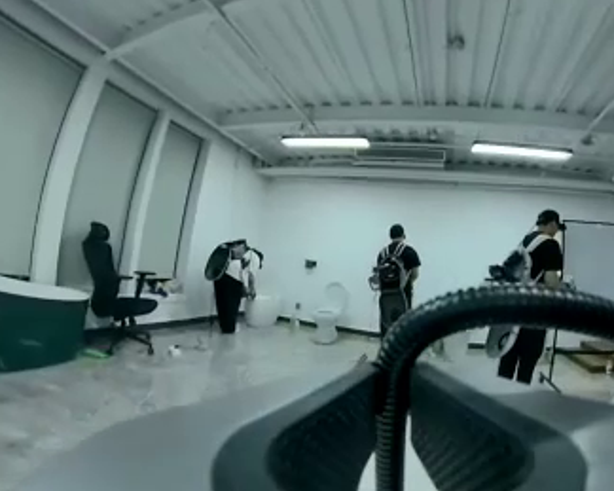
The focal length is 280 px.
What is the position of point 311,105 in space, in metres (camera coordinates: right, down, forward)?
(-0.004, -1.590, 3.082)

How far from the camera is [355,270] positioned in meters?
4.105

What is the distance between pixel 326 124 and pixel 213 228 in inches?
82.17

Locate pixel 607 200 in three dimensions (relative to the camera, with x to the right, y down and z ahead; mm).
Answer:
(4155, -596, 2549)

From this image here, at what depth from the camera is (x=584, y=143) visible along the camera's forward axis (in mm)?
1756

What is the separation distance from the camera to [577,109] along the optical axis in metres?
1.755

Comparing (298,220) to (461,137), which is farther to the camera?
(298,220)

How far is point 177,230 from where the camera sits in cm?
364.4

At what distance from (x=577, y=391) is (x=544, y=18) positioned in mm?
3129

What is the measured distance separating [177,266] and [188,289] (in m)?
0.316

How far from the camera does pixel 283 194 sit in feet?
15.542

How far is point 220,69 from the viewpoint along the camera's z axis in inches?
103.28

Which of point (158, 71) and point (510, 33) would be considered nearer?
point (510, 33)

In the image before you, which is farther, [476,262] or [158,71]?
[476,262]

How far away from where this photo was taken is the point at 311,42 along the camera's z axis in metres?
2.050

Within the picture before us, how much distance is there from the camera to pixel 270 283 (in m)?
4.625

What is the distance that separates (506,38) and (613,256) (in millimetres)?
2213

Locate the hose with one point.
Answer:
[533,306]
